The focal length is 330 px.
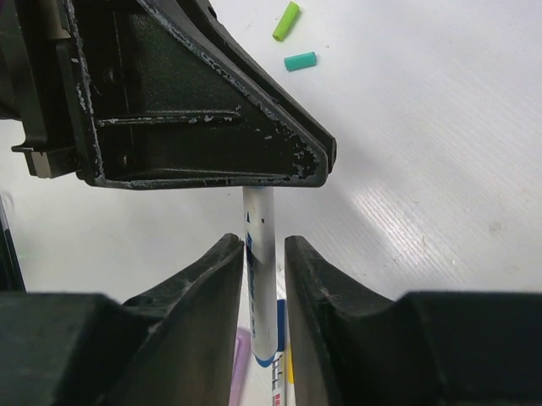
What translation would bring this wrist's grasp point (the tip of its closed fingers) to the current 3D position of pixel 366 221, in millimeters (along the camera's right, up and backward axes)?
(83, 1, -126)

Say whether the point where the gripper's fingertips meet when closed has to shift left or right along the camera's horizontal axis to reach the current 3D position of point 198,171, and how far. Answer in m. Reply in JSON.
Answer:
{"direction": "left", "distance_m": 0.023}

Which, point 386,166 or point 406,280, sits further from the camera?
point 386,166

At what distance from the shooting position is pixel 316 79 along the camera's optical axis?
0.32 metres

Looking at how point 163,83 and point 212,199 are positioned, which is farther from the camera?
point 212,199

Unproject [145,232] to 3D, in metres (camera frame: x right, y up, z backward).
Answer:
(-0.137, -0.035, -0.368)

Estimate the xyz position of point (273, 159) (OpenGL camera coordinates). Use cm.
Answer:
(0.1, 1.4, -11.5)

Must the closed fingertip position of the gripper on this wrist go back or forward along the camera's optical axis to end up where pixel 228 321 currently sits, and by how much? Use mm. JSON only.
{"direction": "back", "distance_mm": 47}

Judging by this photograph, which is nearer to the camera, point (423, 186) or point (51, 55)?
point (51, 55)

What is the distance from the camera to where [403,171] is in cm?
27.2

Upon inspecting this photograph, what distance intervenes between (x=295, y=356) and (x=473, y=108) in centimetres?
25.1

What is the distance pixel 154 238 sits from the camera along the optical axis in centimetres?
36.1

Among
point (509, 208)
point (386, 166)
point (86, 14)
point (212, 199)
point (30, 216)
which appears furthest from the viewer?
point (30, 216)

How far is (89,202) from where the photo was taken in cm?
41.6

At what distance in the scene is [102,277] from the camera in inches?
14.93

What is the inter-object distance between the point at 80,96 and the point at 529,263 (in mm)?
278

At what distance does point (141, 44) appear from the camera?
0.11 meters

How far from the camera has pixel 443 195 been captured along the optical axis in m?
0.26

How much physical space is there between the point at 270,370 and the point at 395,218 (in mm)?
164

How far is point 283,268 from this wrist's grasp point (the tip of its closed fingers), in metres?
0.15

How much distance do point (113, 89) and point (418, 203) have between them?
23.1cm

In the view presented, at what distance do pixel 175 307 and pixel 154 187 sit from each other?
6.4cm

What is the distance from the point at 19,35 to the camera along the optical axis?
10.2 centimetres

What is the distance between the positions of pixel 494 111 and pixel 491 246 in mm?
105

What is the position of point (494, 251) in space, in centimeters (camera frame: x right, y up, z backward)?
(16.1, -3.6, -23.4)

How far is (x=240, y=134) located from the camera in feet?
0.37

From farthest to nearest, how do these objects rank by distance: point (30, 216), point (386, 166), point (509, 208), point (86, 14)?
1. point (30, 216)
2. point (386, 166)
3. point (509, 208)
4. point (86, 14)
